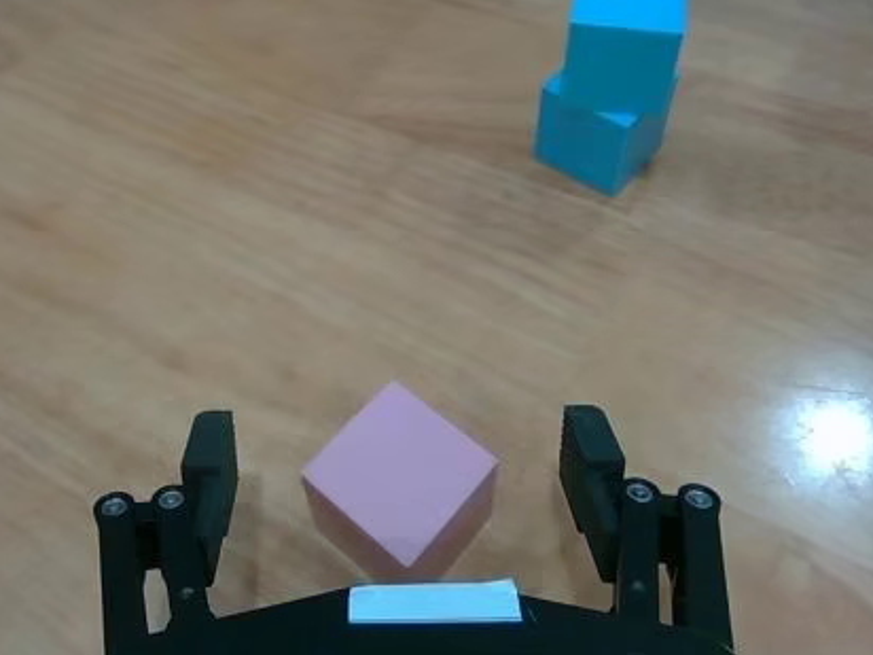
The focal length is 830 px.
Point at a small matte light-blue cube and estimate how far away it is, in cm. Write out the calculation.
Location: (626, 26)
Edges: (571, 28), (682, 46)
Span in the image = √((682 - 571)² + (46 - 28)²) = 112 px
Physical span ≈ 2.9 cm
Depth = focal length · physical span / span in the image = 830 · 2.9 / 112 = 21.5 cm
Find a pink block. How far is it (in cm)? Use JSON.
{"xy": [401, 484], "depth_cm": 17.2}
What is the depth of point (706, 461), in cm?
20.1
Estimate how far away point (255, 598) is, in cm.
18.8
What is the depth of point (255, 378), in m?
0.227
